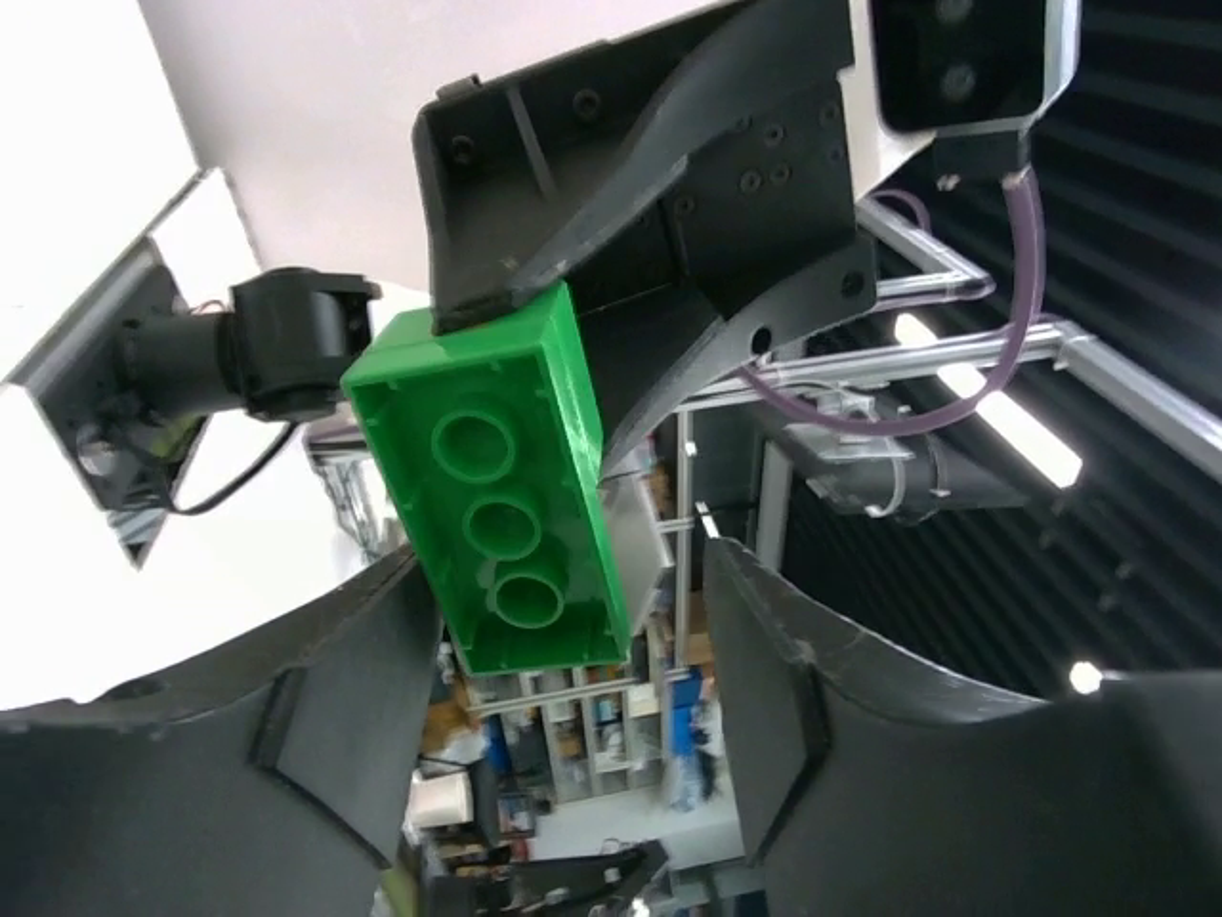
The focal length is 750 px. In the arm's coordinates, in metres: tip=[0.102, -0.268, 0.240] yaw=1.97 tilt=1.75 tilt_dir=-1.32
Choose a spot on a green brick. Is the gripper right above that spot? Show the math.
Green brick: at (482, 425)
Going straight down, the gripper lands: left of the image
Error right in the image ≈ -0.005 m (as if seen from straight overhead; perspective puts the point's pixel right of the landing spot)
Error up in the image ≈ -0.042 m
Image right, in the arm's axes = (cos(yaw), sin(yaw)) = (cos(1.97), sin(1.97)) = (-0.389, 0.921)
Image up, in the arm's axes = (-sin(yaw), cos(yaw)) = (-0.921, -0.389)
Move = error right · image right + error up · image up = -0.005 · (-0.389, 0.921) + (-0.042) · (-0.921, -0.389) = (0.041, 0.012) m
Goal = tip + move = (0.102, -0.268) + (0.041, 0.012) = (0.143, -0.256) m
Distance to move = √(0.041² + 0.012²) = 0.043 m
Lined up (within 0.02 m)? 0.043 ≥ 0.02, so no
